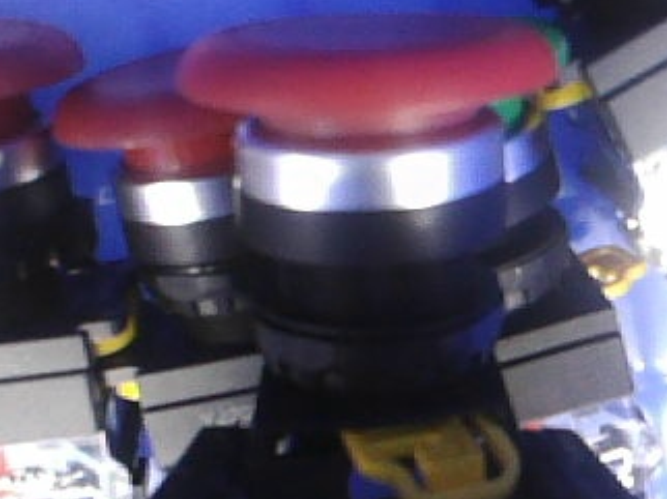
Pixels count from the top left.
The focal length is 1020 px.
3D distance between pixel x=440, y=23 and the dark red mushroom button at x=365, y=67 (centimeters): 1.7
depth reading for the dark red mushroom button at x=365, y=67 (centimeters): 10.0
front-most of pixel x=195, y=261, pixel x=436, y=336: pixel x=436, y=336
